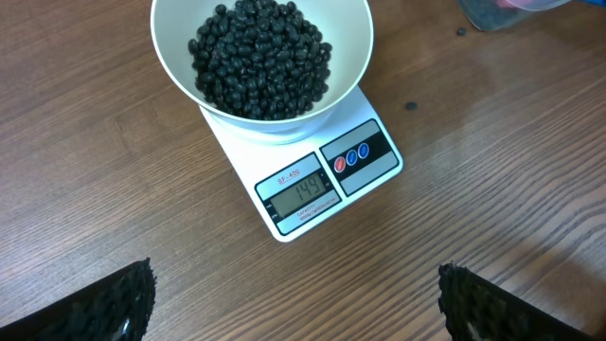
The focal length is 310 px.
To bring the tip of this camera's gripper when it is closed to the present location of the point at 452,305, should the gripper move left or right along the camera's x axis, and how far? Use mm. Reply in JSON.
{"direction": "right", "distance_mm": 46}

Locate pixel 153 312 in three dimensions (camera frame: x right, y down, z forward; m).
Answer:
(-0.134, 0.126, 0.273)

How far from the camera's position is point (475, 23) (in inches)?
14.91

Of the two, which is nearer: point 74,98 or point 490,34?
point 74,98

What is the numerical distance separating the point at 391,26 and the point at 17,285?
459 millimetres

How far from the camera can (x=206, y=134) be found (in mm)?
312

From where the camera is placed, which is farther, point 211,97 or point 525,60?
point 525,60

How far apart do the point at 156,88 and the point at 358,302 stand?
0.971 feet

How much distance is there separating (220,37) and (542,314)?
28.9 centimetres

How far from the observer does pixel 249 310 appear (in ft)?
0.930

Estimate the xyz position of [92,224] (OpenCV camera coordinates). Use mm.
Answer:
(-195, 49, 281)

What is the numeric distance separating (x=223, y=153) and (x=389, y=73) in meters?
0.209

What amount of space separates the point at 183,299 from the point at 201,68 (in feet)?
0.687

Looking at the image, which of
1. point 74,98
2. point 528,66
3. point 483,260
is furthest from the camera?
point 528,66

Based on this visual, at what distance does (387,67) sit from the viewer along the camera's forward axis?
35.6cm

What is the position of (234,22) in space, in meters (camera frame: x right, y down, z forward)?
(-0.063, -0.134, 0.276)

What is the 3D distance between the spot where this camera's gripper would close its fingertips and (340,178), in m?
0.211

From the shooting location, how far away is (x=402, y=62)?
360 mm

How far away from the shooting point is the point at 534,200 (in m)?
0.346

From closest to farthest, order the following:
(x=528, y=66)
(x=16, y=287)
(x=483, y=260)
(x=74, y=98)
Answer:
(x=16, y=287)
(x=74, y=98)
(x=483, y=260)
(x=528, y=66)

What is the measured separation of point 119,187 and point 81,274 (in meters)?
0.082

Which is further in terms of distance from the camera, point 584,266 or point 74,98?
point 584,266

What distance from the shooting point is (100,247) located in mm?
278

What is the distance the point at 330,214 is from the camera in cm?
29.6

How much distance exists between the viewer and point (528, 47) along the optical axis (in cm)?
38.9

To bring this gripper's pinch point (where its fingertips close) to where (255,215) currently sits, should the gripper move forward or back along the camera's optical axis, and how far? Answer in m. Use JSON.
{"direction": "forward", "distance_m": 0.207}

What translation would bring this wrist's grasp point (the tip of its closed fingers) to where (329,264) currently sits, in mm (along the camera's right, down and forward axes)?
(26, 58, 206)
